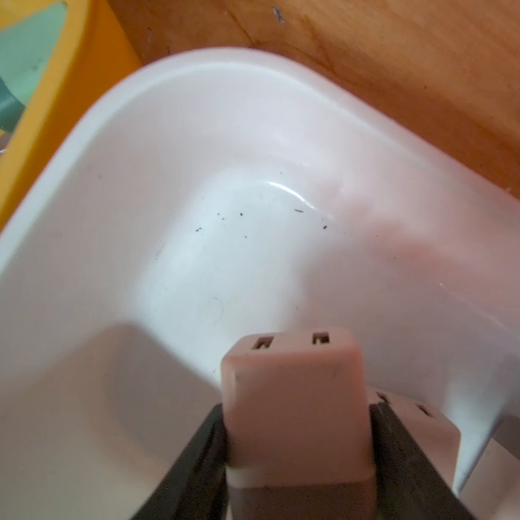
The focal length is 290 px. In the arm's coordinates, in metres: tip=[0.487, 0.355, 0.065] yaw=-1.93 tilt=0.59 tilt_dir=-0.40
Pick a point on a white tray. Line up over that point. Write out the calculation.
White tray: at (60, 396)
Where the gripper would land: (302, 419)
Error right in the image ≈ -0.091 m
Error up in the image ≈ 0.001 m
Image right, in the arm's axes = (cos(yaw), sin(yaw)) = (cos(-1.93), sin(-1.93)) = (-0.352, -0.936)
Image up, in the arm's axes = (-sin(yaw), cos(yaw)) = (0.936, -0.352)
Move = error right × image right + error up × image up = -0.091 × (-0.352, -0.936) + 0.001 × (0.936, -0.352) = (0.033, 0.085) m
Target = tip + move = (0.487, 0.355) + (0.033, 0.085) = (0.520, 0.440) m
Distance to move = √(0.033² + 0.085²) = 0.091 m
Lined up already (within 0.02 m)? 0.091 ≥ 0.02, so no
